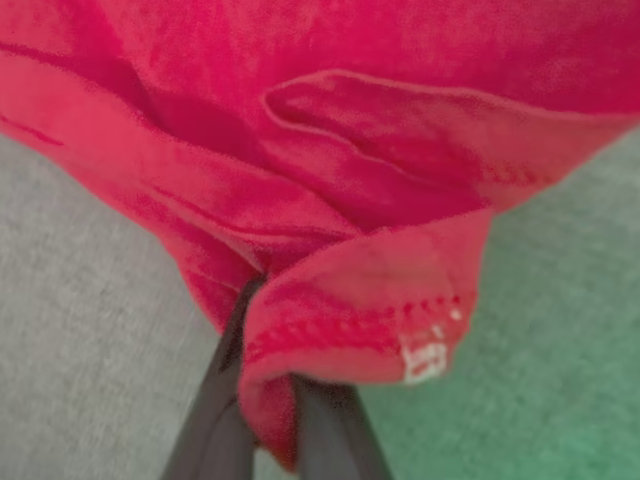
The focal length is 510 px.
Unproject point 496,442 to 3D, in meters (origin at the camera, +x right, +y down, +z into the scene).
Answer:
(0.030, 0.035, 0.092)

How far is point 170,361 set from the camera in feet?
0.35

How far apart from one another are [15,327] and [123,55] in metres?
0.07

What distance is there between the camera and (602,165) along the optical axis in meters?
0.09

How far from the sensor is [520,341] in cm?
9.0

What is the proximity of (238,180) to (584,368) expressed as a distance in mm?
69

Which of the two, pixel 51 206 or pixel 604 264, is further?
pixel 51 206

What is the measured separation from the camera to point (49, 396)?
0.12 meters

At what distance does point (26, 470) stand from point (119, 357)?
1.84 inches

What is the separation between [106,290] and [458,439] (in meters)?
0.08

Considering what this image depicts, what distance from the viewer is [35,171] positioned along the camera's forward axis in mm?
109

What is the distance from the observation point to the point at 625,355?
87mm

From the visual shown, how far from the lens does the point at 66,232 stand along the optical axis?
0.355 ft

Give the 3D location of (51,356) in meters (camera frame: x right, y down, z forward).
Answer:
(-0.063, 0.027, 0.114)

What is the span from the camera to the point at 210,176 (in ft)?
0.33

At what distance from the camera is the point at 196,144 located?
10.4cm

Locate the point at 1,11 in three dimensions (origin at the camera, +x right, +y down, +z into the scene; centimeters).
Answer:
(-7.3, -5.3, 11.0)

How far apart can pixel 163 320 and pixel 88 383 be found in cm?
2.6

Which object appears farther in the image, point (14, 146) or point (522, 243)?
point (14, 146)

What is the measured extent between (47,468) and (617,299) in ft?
0.42

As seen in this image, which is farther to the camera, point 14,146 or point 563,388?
point 14,146
